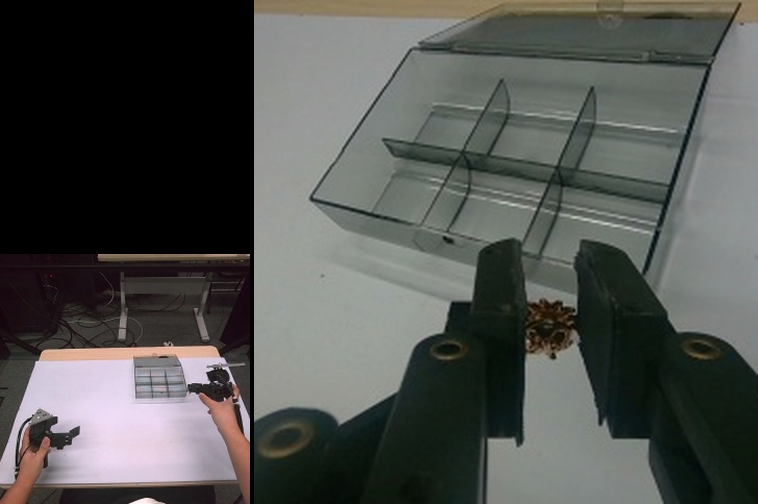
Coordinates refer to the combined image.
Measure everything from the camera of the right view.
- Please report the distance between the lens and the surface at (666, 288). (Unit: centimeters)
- 21.6 centimeters.
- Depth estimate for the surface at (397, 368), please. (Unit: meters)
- 0.235 meters.
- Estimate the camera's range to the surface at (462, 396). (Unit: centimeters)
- 6.2 centimeters.
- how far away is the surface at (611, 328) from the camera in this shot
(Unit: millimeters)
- 76 millimeters.
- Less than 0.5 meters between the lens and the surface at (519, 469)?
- Yes.
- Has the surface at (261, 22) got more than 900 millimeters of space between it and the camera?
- No.
